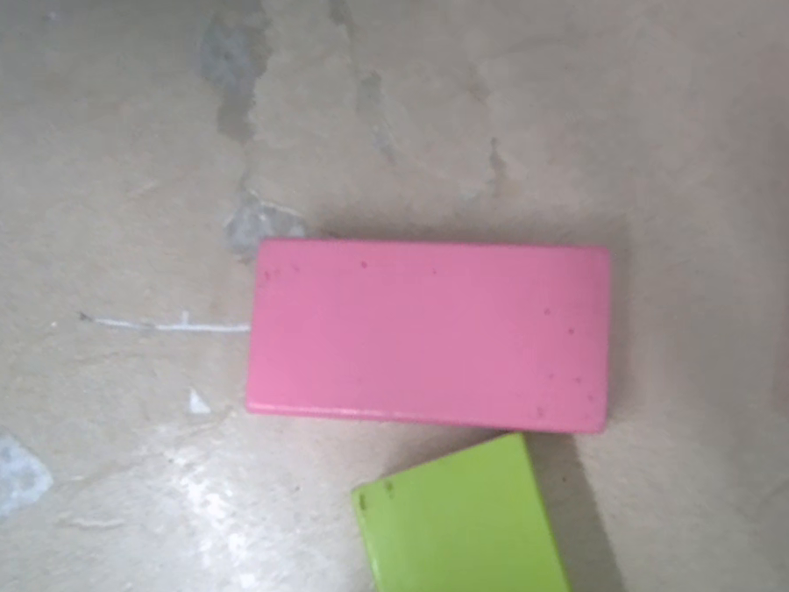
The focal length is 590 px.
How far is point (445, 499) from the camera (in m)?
0.096
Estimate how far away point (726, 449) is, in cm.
10.7
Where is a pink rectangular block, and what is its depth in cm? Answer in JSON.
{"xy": [407, 332], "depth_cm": 10.0}
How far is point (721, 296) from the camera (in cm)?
10.9
